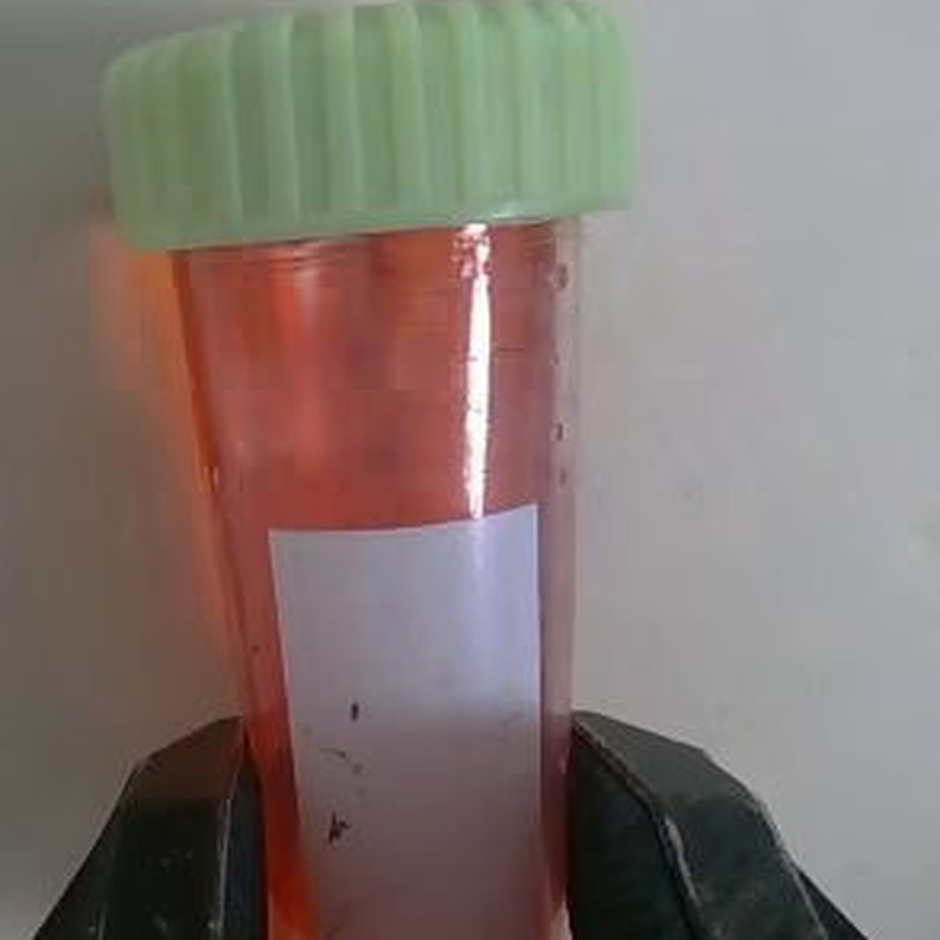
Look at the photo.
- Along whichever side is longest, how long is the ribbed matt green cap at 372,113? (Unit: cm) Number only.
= 3.3
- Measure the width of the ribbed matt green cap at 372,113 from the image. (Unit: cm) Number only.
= 1.2
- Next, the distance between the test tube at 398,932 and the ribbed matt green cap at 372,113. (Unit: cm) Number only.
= 5.4
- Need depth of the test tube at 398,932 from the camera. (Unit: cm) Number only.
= 9.0
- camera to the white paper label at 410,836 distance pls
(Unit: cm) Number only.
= 8.7
